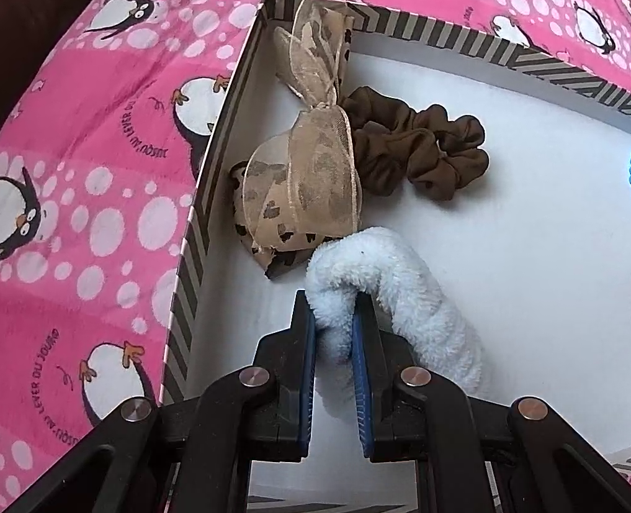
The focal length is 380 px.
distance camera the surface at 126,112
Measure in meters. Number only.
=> 0.170
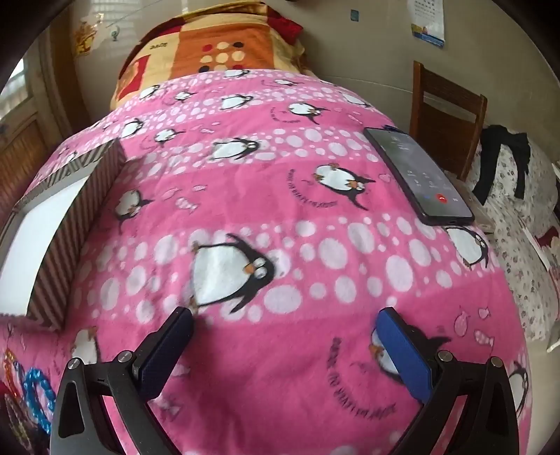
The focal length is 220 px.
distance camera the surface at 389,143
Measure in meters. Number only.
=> 0.208
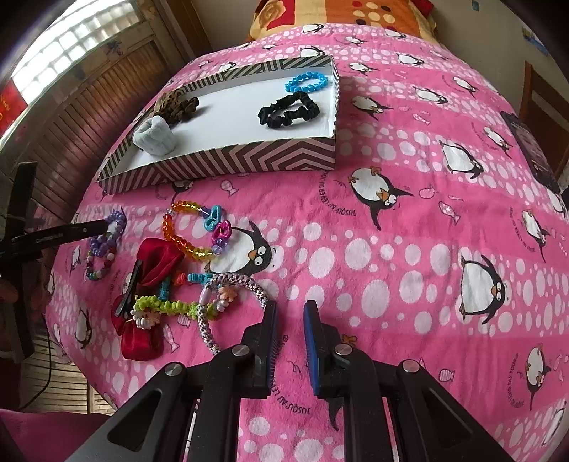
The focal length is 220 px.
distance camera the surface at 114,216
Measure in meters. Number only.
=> 0.223
